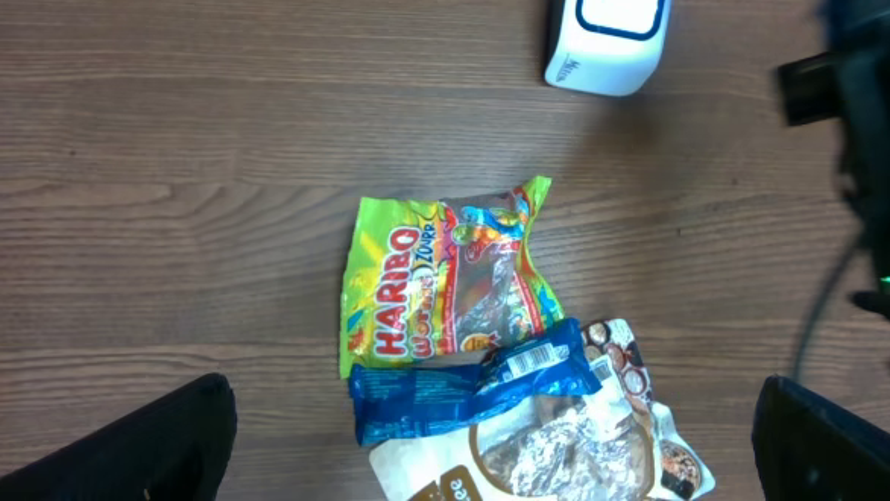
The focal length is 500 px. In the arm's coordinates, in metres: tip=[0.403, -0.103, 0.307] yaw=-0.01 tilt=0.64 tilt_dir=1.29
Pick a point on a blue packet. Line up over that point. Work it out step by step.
Blue packet: at (416, 403)
Spot straight below the gripper: (409, 331)
Error right in the picture ~ 0.006 m
Error up in the picture ~ -0.050 m
Picture right, in the arm's axes = (cos(yaw), sin(yaw)) = (cos(-0.01), sin(-0.01)) = (1.000, -0.010)
Picture up, in the arm's axes = (-sin(yaw), cos(yaw)) = (0.010, 1.000)
Move = error right * picture right + error up * picture up = 0.006 * (1.000, -0.010) + (-0.050) * (0.010, 1.000) = (0.005, -0.050) m
Target = tip + move = (0.403, -0.103) + (0.005, -0.050) = (0.408, -0.153) m
Distance to move = sqrt(0.005**2 + (-0.050)**2) = 0.050 m
Lined up to begin with (within 0.02 m)? 0.050 >= 0.02, so no
